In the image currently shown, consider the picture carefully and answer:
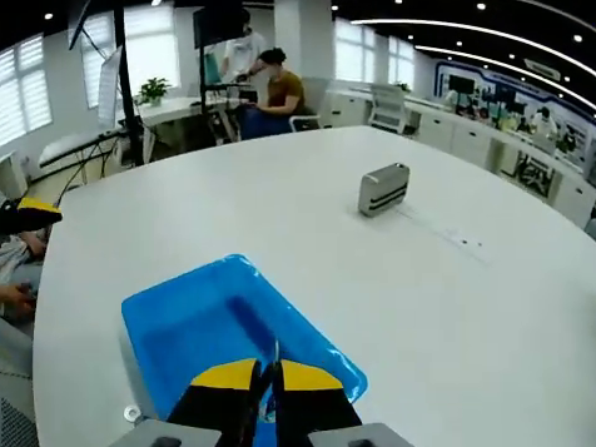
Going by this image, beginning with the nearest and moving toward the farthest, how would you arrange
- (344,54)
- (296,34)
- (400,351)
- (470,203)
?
(400,351)
(470,203)
(296,34)
(344,54)

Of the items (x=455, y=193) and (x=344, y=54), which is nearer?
(x=455, y=193)

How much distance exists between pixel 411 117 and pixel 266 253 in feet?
9.109

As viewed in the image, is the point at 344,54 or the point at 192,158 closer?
the point at 192,158

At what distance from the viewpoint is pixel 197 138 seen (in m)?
2.434

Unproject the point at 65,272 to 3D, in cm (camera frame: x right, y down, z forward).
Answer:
(-32.1, 6.7, 25.9)

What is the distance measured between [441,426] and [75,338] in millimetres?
357

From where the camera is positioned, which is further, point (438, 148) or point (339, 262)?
point (438, 148)

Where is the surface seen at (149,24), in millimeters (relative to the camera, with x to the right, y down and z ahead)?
(-2092, -3070, 2666)

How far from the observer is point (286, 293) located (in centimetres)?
27.4

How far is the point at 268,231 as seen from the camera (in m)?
0.373

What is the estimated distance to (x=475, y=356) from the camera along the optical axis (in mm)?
201

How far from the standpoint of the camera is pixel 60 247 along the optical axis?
0.304 meters

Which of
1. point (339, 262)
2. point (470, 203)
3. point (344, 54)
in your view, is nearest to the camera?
point (339, 262)

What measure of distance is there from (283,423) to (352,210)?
0.392m

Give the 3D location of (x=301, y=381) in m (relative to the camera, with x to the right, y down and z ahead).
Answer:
(0.003, 0.058, 0.085)

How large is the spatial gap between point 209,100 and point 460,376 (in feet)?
7.808

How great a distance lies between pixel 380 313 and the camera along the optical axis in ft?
0.835

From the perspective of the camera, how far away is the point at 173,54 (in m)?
3.141

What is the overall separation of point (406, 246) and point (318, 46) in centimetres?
400.6

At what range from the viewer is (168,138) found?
7.472 feet

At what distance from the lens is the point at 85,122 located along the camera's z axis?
2781 mm

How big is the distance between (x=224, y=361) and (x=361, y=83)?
6.005m
